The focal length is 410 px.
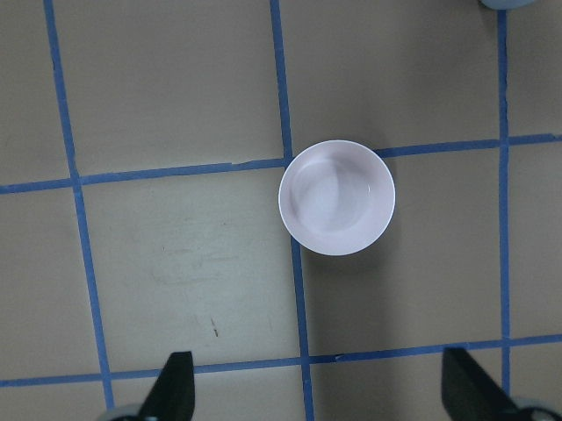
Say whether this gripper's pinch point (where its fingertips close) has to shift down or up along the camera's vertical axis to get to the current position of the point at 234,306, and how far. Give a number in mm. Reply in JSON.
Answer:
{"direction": "down", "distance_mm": 54}

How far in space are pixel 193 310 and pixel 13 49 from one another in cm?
35.0

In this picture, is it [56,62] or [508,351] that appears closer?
[56,62]

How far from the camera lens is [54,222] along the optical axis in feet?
1.53

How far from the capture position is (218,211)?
464mm

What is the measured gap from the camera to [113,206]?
0.46m

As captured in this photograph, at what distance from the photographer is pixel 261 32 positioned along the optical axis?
0.44 metres

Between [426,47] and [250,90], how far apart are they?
0.20m

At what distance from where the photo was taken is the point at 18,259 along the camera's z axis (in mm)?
471

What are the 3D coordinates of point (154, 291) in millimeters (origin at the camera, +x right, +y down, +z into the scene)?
(-150, 93, 477)

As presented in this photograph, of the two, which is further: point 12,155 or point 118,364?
point 118,364

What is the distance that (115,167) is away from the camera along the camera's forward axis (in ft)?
1.50

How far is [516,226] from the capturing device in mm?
466

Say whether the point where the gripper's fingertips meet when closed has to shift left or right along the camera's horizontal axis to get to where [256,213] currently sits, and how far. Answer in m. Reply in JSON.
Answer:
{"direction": "left", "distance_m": 0.043}

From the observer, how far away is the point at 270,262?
1.549 ft

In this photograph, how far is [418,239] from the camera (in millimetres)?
468

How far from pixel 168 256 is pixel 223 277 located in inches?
2.69

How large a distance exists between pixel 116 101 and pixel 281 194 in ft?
0.69

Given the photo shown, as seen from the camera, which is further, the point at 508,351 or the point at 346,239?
the point at 508,351

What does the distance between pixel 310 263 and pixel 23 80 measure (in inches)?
14.84

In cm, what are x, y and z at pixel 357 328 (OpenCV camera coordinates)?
(8.8, 13.8, 48.3)

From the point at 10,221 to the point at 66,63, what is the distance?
0.19 meters

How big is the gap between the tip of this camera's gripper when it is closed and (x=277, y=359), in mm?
350

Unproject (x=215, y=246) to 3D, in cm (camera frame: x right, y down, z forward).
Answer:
(-7.8, 3.9, 46.9)

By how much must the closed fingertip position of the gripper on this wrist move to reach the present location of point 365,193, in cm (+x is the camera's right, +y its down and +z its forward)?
(7.9, -7.8, 29.3)
